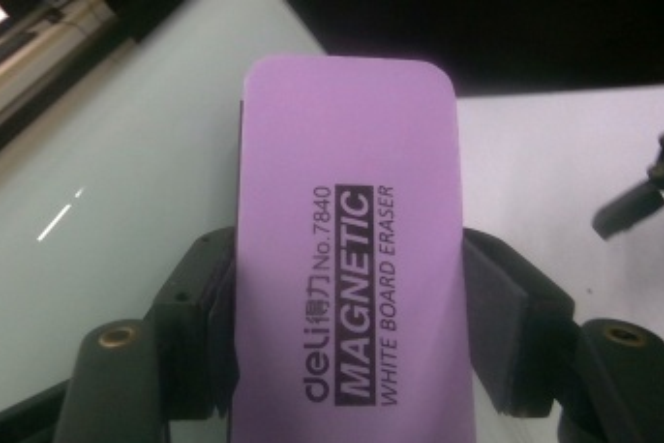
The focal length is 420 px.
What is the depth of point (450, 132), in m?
0.085
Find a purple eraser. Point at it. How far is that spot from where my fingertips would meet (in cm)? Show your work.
Where the fingertips would meet: pixel (339, 260), depth: about 11.4 cm
Purple eraser: pixel (353, 391), depth: about 7.5 cm
Forward = object depth - fingertip depth = 7.5 - 11.4 = -3.9 cm
Right of the fingertips: about -0.1 cm
Down from the fingertips: about 2.1 cm
Straight-line distance = sqrt(forward^2 + right^2 + down^2) = sqrt((-3.9)^2 + (-0.1)^2 + 2.1^2) = 4.4 cm
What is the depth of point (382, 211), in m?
0.081
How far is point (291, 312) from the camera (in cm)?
7.7
